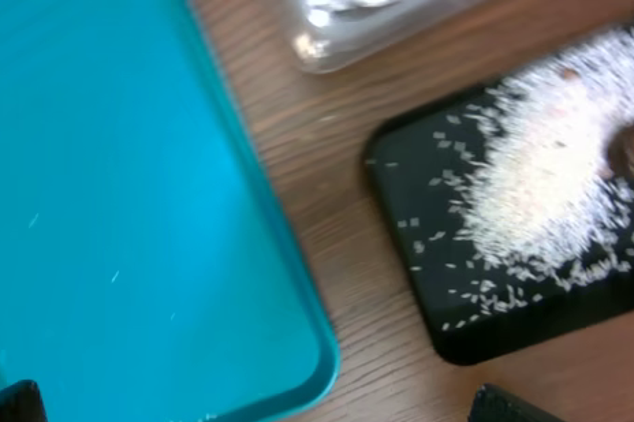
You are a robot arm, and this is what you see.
What distance is the teal tray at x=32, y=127 from the camera at? Tell me briefly. Close to 35.0 centimeters.
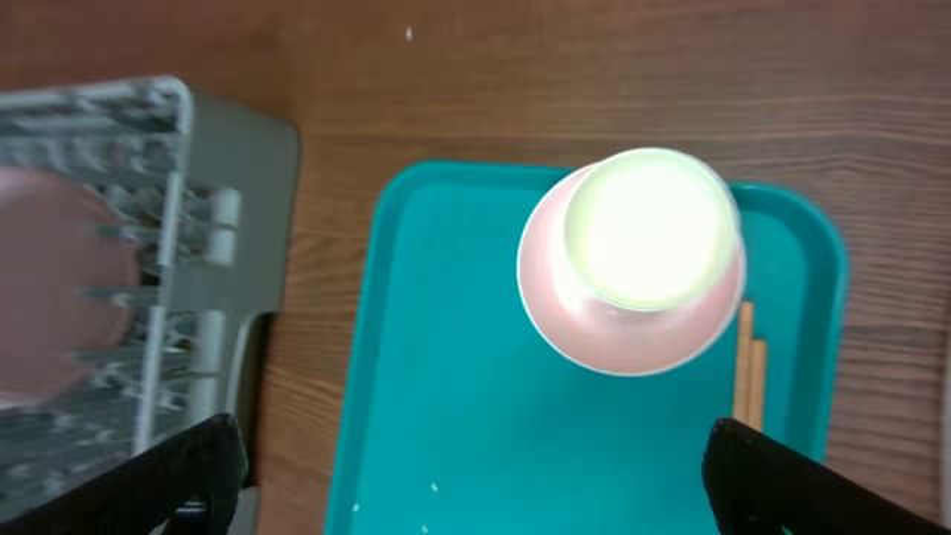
What distance is the teal tray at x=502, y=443 from the camera at? Tell me briefly. Close to 33.5 centimeters.
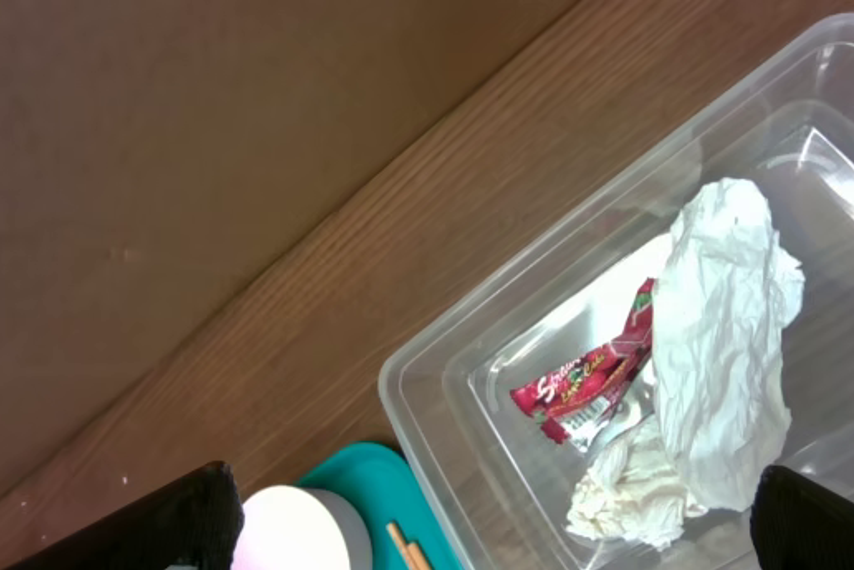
What distance is the teal tray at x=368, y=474 from the camera at? Tell me briefly. Close to 42.8 centimeters.
